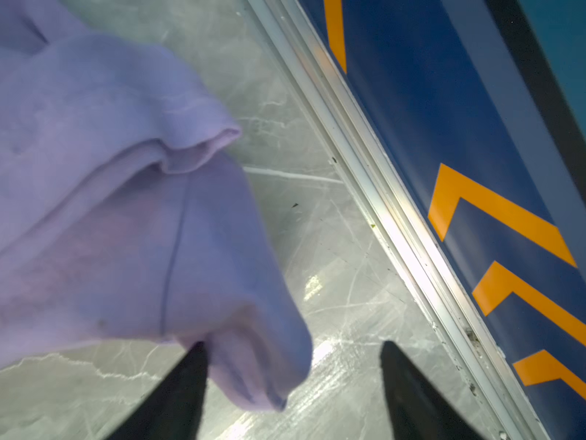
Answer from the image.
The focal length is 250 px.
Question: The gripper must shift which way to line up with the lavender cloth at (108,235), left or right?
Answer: I'd say left.

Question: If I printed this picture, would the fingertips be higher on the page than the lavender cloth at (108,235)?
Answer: No.

